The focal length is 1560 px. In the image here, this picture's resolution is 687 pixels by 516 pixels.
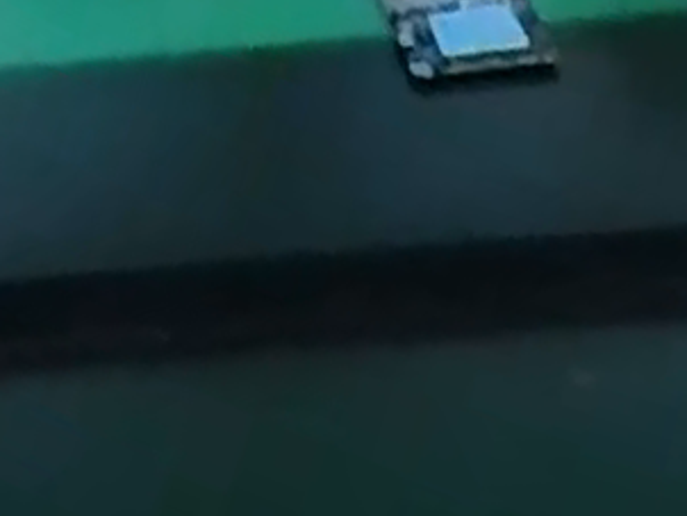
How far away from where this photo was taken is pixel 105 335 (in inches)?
21.80

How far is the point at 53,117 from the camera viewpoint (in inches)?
25.80

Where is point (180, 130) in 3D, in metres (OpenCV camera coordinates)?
(-0.072, -0.056, 0.685)

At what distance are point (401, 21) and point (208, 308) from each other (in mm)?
222

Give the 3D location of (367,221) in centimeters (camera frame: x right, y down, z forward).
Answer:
(1.1, -1.7, 71.7)

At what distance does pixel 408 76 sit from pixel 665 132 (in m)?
0.141

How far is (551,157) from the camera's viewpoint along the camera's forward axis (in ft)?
2.390

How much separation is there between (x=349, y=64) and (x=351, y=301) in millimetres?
162

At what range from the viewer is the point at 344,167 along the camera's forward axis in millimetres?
708

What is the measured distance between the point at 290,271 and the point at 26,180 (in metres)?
0.151

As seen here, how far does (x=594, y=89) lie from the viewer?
729mm

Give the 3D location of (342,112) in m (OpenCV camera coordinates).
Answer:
(-0.001, -0.066, 0.703)

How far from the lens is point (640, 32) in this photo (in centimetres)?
73.0

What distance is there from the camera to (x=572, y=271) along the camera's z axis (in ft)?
1.933

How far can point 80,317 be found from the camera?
1.806 ft

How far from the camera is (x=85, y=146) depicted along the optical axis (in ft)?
2.186

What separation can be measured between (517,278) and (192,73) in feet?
0.603
